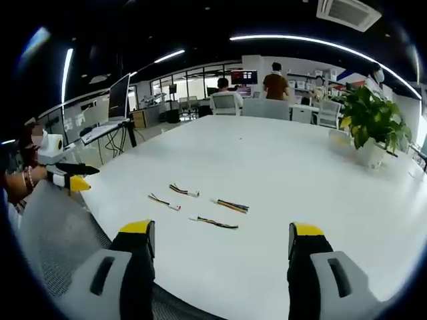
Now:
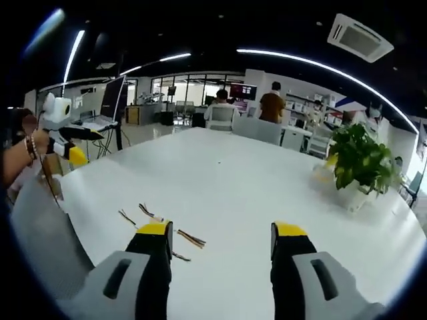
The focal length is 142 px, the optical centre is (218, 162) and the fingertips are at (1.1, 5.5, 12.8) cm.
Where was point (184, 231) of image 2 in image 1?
[224, 201]
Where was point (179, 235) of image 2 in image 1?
[220, 205]
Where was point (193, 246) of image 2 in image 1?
[236, 213]
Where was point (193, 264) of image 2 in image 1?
[239, 230]
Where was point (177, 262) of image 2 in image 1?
[221, 231]
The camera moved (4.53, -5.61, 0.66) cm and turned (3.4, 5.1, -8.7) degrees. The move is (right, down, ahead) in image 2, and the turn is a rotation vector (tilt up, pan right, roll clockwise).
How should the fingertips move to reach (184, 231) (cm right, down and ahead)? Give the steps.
Match in image 1: (224, 201)
Lens distortion: too large to triangulate
Estimated depth ≈ 28.5 cm
Right of the camera ≈ -7.8 cm
Down from the camera ≈ 15.7 cm
From the fingertips = (right, down, depth) - fingertips = (-7.8, 15.7, 28.5) - (1.1, 5.5, 12.8) = (-8.9, 10.2, 15.7) cm
Would the fingertips close on that exact spot? no
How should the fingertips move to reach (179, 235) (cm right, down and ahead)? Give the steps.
Match in image 1: (220, 205)
Lens distortion: too large to triangulate
Estimated depth ≈ 27.3 cm
Right of the camera ≈ -8.6 cm
Down from the camera ≈ 16.2 cm
From the fingertips = (right, down, depth) - fingertips = (-8.6, 16.2, 27.3) - (1.1, 5.5, 12.8) = (-9.7, 10.7, 14.5) cm
Would the fingertips close on that exact spot? no
